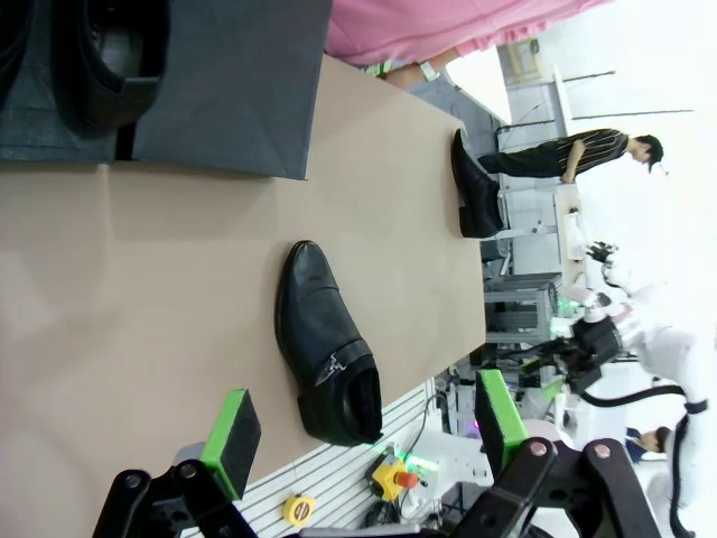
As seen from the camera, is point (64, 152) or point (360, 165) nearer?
point (64, 152)

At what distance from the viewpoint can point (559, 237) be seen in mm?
2126

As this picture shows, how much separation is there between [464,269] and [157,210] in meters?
0.741

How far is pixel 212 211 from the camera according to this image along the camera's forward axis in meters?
0.435

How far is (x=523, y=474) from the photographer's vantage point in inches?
3.41

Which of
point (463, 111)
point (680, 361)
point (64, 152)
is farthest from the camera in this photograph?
point (463, 111)

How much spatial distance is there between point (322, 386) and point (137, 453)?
0.228m

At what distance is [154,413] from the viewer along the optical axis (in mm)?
365

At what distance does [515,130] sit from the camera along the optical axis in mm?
3835

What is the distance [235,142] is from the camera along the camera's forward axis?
0.381 m

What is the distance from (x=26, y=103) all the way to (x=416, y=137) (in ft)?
2.365

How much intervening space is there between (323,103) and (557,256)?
329.8 cm

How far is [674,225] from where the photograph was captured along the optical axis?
9.095ft

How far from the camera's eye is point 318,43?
0.431m

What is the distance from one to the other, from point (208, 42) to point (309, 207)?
27.6 centimetres

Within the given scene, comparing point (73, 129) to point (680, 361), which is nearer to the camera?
point (73, 129)

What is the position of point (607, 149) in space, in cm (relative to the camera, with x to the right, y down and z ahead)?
(184.9, -93.1, 253.3)

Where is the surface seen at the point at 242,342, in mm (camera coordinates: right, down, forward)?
(-135, 79, 462)

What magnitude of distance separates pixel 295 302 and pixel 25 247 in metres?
0.313

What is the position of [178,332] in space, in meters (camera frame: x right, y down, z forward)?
(-0.187, 0.059, 0.396)

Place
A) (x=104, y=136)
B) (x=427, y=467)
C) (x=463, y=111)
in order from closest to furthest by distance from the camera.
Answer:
(x=104, y=136), (x=427, y=467), (x=463, y=111)

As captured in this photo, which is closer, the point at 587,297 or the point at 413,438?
the point at 587,297

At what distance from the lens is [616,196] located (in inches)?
121.39
